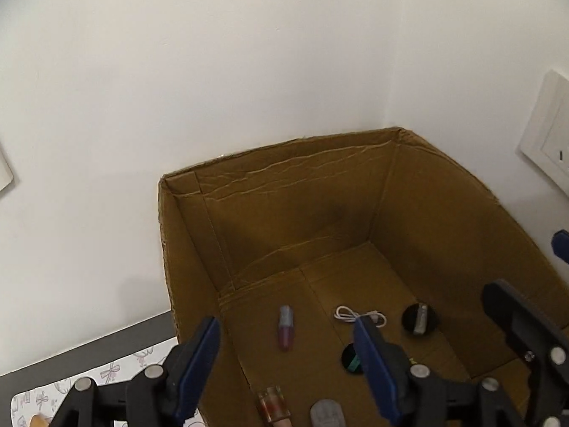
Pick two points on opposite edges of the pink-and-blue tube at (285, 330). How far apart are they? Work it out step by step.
Actual size ≈ 6.0 cm
Edges: (285, 351), (287, 305)
Size in pixels = √((287 − 285)² + (351 − 305)²) = 46 px
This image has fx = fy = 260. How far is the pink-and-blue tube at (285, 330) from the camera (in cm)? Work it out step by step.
Depth = focal length × actual size ÷ size in pixels = 260 × 6.0 ÷ 46 = 33.9 cm
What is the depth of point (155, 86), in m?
0.148
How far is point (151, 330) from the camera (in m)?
0.339
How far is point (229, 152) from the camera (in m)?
0.227
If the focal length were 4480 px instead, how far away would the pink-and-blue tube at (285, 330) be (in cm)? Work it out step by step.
Depth = focal length × actual size ÷ size in pixels = 4480 × 6.0 ÷ 46 = 584.3 cm
